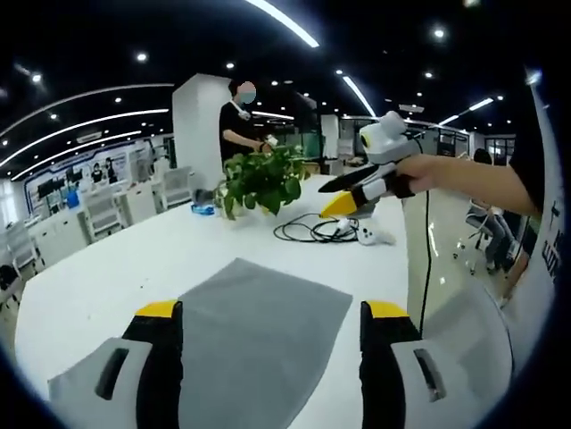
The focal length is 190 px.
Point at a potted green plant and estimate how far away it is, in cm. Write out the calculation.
Position in the image: (264, 180)
Opposite edges: (256, 153), (266, 209)
Size in the image = √((266 − 256)² + (209 − 153)²) = 57 px
Actual size ≈ 21.6 cm
Depth = focal length × actual size / size in the image = 190 × 21.6 / 57 = 72.0 cm
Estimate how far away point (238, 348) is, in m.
0.267
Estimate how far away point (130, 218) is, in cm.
204.3
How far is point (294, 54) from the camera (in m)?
2.600
